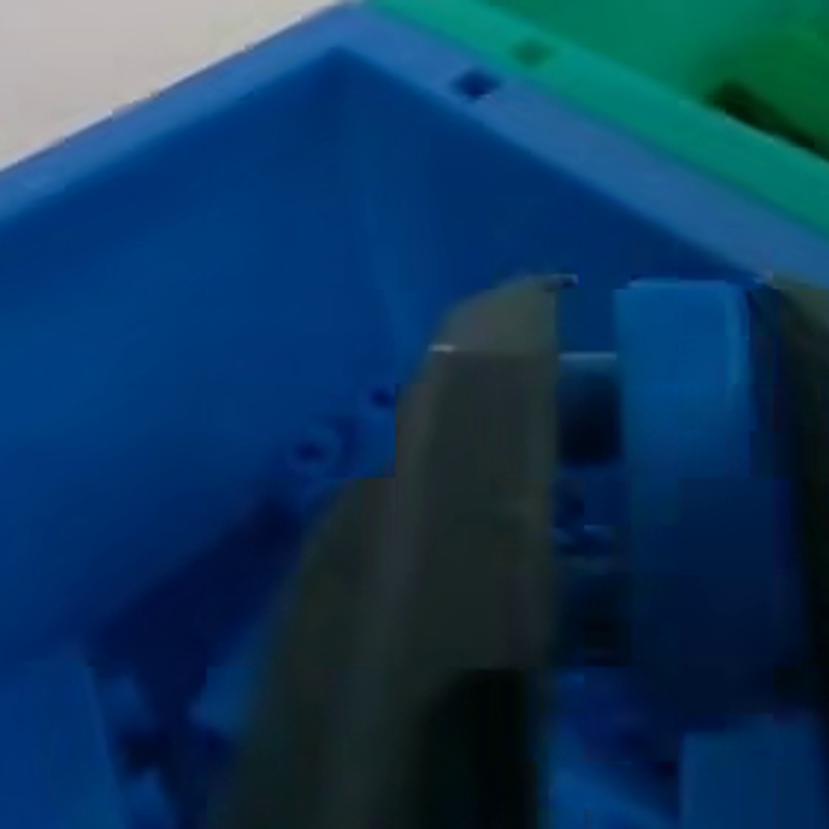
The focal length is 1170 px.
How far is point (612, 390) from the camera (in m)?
0.09
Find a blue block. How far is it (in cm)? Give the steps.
Position in the image: (688, 476)
Endpoints: (698, 282), (721, 712)
Size in the image = √((721 - 698)² + (712 - 282)²) = 431 px
Physical size ≈ 3.1 cm
Depth = focal length × physical size / size in the image = 1170 × 3.1 / 431 = 8.4 cm
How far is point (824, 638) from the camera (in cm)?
7.5
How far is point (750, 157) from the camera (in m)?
0.15
